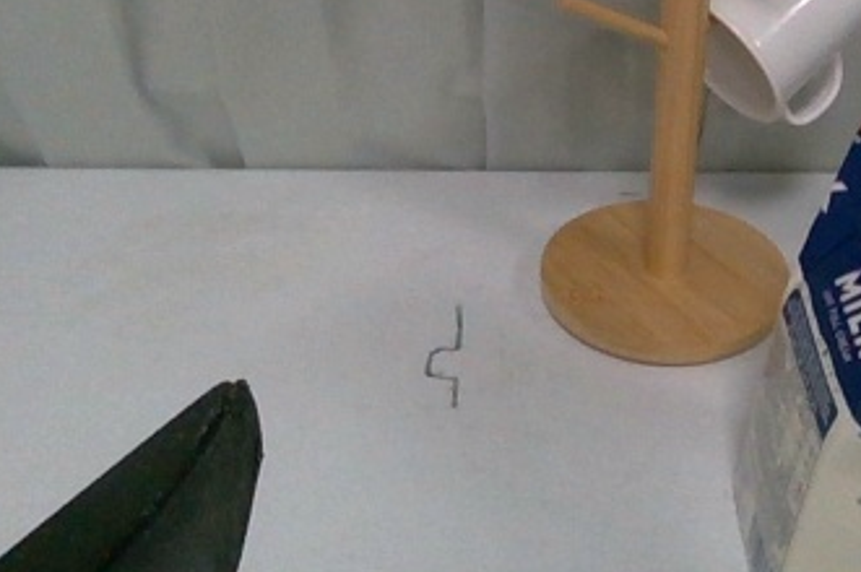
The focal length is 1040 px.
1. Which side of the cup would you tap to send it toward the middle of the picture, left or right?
right
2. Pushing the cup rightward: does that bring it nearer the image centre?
no
